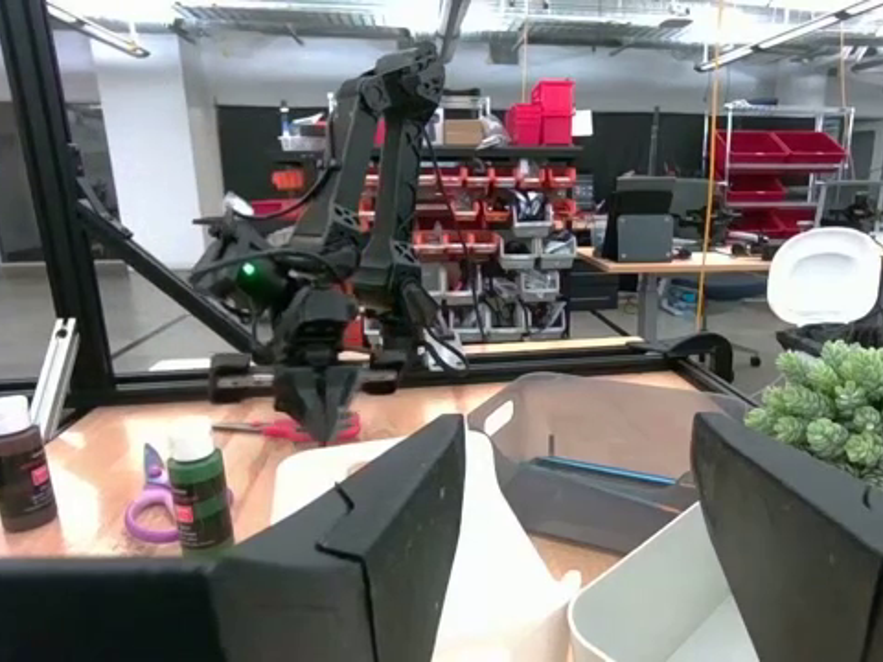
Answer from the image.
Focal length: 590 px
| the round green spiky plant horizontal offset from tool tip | Right by 21.3cm. |
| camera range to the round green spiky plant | 37.0cm. |
